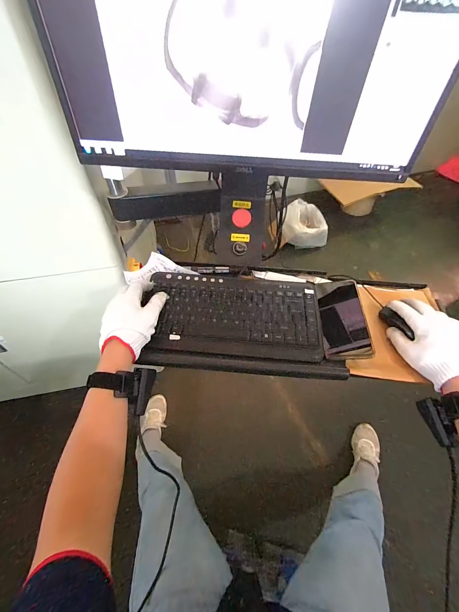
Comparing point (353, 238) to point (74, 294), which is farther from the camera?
point (353, 238)

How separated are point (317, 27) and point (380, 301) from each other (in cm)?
43.6

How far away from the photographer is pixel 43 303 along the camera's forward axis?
1045 millimetres

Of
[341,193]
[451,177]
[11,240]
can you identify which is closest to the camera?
[11,240]

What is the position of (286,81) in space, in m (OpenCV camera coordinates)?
(0.078, -0.308, 0.379)

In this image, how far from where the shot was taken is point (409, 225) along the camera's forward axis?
195.7 cm

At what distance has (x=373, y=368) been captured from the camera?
44.9cm

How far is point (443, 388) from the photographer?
409 mm

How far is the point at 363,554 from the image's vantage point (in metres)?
0.60

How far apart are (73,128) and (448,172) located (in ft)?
8.36

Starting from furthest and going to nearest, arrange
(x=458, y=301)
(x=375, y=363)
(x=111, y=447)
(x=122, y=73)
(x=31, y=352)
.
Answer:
(x=458, y=301)
(x=31, y=352)
(x=375, y=363)
(x=122, y=73)
(x=111, y=447)

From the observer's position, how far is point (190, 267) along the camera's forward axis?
1.860ft

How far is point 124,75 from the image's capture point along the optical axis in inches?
14.89

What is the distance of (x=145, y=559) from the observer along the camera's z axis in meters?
0.53

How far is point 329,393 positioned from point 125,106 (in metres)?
1.19

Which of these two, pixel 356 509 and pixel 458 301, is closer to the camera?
pixel 356 509

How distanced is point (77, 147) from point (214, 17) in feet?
0.89

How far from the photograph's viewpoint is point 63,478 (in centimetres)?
30.6

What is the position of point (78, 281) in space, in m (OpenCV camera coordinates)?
(-0.622, -0.102, 1.139)

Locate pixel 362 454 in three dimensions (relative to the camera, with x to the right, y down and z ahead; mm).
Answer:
(496, 552, 1029)

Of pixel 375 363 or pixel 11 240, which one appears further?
pixel 11 240

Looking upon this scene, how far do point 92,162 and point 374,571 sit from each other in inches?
38.39

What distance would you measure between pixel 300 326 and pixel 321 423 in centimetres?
88.9
